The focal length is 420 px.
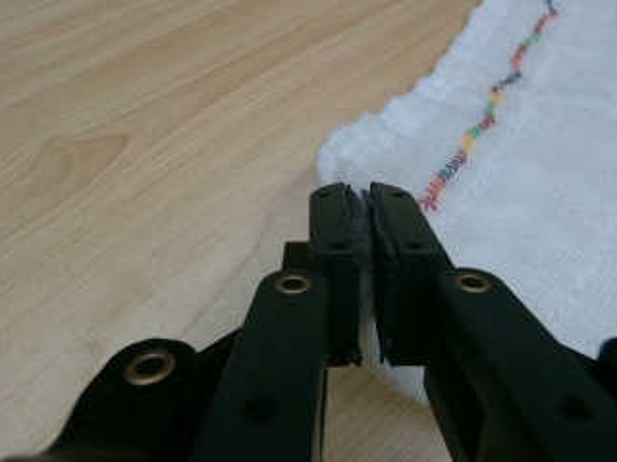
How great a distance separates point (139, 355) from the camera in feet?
0.214

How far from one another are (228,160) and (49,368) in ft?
0.279

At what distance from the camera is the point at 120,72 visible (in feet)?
0.577

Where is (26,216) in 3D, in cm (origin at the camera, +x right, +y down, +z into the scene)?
(-9.3, -0.5, 14.2)

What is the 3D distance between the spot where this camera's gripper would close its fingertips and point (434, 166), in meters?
0.055

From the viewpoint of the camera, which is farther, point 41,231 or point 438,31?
point 438,31

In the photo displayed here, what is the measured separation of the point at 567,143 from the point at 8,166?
8.24 inches

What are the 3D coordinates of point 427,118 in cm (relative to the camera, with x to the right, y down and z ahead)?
(4.7, -4.5, 16.4)

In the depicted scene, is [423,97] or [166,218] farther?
[423,97]

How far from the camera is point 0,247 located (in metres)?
0.136

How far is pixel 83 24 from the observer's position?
190 mm

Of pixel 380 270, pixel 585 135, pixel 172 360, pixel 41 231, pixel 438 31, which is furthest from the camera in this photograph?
pixel 438 31

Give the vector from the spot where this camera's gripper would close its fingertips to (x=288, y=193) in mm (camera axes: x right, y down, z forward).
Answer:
(-23, -15, 38)

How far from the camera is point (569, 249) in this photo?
0.425 ft

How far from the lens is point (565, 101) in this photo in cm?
17.3

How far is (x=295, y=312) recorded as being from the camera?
0.069 metres

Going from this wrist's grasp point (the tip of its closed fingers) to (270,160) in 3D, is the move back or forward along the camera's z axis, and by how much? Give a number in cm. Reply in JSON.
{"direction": "forward", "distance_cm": 4.5}

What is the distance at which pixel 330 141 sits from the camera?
14.3 cm

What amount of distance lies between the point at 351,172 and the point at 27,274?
105 millimetres

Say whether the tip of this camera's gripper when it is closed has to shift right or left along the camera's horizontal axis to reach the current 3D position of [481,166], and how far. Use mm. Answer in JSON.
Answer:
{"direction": "right", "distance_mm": 49}

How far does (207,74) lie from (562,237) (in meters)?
0.149

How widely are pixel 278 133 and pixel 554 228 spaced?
0.104 meters

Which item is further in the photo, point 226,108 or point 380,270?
point 226,108

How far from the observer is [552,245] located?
0.427 ft

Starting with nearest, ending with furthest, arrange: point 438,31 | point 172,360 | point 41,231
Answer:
point 172,360 → point 41,231 → point 438,31

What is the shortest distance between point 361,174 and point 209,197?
53 millimetres

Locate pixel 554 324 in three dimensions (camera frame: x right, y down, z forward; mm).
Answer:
(69, 26, 114)
